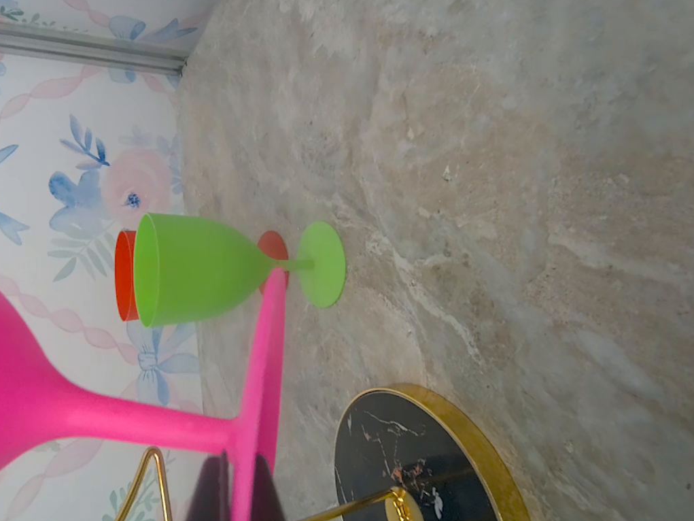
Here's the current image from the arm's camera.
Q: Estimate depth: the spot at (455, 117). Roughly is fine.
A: The scene depth at the spot at (455, 117) is 31 centimetres.
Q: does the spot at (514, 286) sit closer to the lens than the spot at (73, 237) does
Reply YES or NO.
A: YES
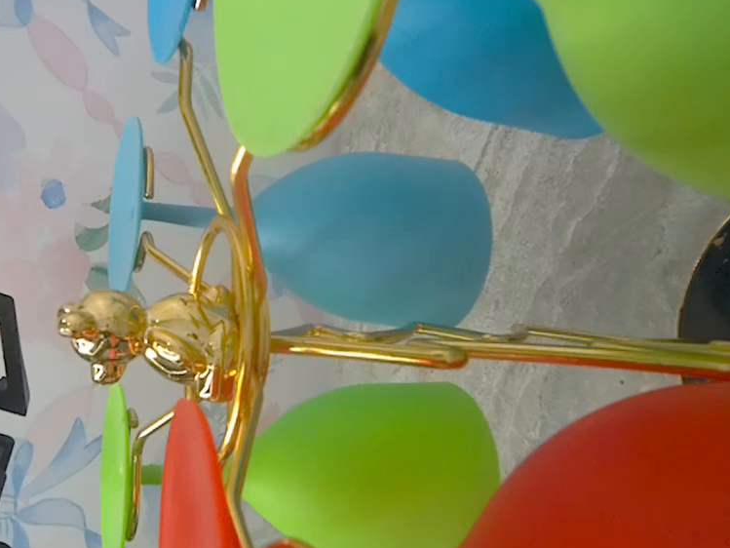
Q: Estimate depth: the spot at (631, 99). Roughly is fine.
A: The scene depth at the spot at (631, 99) is 15 centimetres.
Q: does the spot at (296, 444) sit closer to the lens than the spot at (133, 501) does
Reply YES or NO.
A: NO
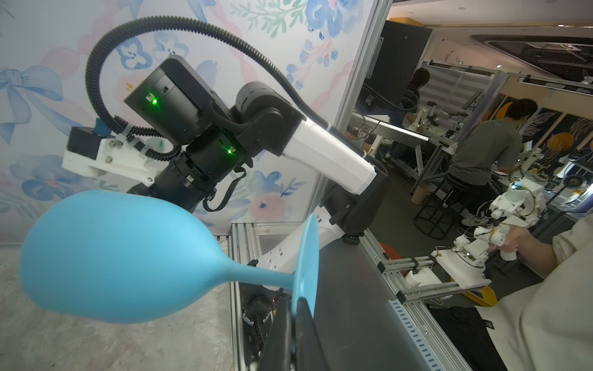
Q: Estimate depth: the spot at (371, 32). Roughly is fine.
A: The scene depth at the spot at (371, 32) is 52 centimetres.
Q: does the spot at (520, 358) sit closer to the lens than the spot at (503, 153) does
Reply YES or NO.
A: YES
